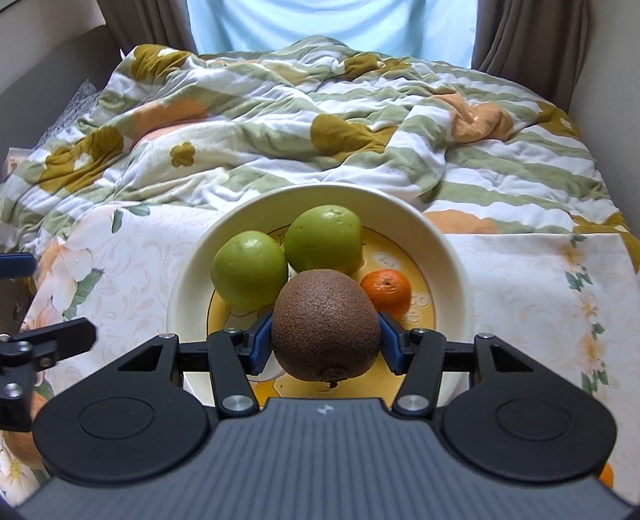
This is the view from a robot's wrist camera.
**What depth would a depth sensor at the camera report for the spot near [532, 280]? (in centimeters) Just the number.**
20.4

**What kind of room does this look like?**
It looks like a bedroom, with a bed and a patterned duvet in view.

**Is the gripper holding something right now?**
Yes, a brown fruit.

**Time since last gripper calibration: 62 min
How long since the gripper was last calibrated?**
It was last calibrated 62 minutes ago.

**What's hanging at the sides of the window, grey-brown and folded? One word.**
Curtains

